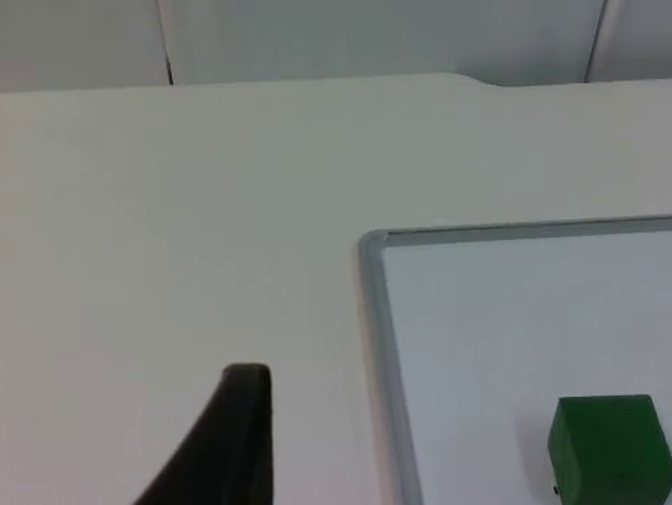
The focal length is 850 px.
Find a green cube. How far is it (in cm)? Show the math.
Position in the image: (611, 444)
Opposite edges: (549, 449), (669, 449)
Apparent size = 669 - 549 = 120 px
Real size ≈ 6.5 cm
Distance = focal length * real size / apparent size = 850 * 6.5 / 120 = 46.0 cm
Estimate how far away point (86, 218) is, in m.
0.659
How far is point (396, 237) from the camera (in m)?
0.631
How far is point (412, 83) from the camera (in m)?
0.781
